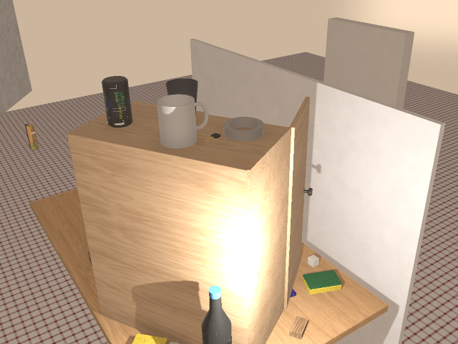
The distance from the camera to the point at (281, 319) is 1.49 metres.
From where the picture was taken, the mug at (179, 120) is about 1.11 metres away.
The camera's distance to the point at (205, 96) comes out to 2.33 metres.
